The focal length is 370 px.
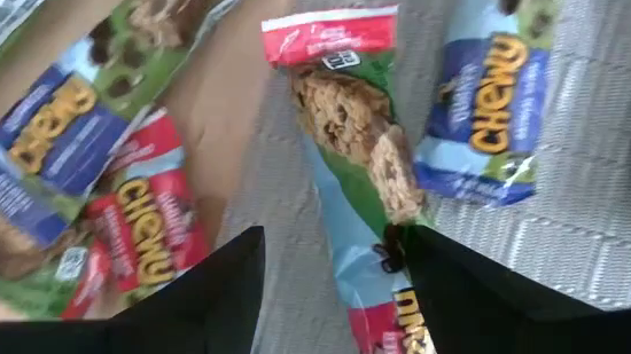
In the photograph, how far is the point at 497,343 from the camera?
0.214 feet

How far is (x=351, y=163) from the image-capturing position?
0.363ft

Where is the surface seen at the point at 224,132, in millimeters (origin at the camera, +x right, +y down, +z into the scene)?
(-32, -16, 128)

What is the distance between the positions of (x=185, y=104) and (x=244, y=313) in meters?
0.079

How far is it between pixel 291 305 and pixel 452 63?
0.095m

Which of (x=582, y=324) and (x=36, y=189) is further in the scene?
(x=36, y=189)

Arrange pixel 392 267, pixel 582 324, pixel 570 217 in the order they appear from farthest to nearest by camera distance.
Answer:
pixel 570 217 → pixel 392 267 → pixel 582 324

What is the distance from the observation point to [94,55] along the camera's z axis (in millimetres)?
112

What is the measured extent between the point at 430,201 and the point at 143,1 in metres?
0.113

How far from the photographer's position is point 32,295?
11.7 cm

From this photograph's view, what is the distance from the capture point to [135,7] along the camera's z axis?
0.113 m

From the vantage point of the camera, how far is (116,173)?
0.117m

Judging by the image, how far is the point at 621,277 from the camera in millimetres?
129

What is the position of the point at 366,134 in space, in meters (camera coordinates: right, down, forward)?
(0.015, -0.012, 0.108)

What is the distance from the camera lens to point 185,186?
0.388ft

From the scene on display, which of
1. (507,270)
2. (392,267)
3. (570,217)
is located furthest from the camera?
(570,217)

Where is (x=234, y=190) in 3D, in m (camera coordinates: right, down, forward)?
(-0.028, 0.005, 0.127)

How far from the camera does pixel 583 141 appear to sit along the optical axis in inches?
5.06

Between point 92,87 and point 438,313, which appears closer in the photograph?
point 438,313

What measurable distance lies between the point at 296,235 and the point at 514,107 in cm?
7.8

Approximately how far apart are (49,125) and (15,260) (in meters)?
0.046

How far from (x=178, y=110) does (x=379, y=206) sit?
76mm
